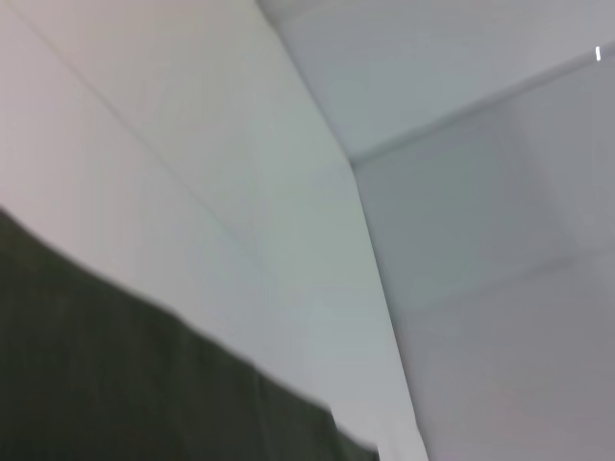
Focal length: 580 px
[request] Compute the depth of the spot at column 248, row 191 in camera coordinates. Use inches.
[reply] 23.2 inches.
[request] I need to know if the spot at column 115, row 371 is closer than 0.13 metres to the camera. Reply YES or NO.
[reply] NO.
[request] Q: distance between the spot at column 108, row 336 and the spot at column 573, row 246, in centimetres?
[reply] 91.5 centimetres.
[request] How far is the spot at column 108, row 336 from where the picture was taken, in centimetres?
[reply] 29.7 centimetres.
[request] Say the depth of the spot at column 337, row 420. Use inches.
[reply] 23.1 inches.
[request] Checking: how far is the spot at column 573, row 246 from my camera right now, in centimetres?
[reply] 101.6 centimetres.
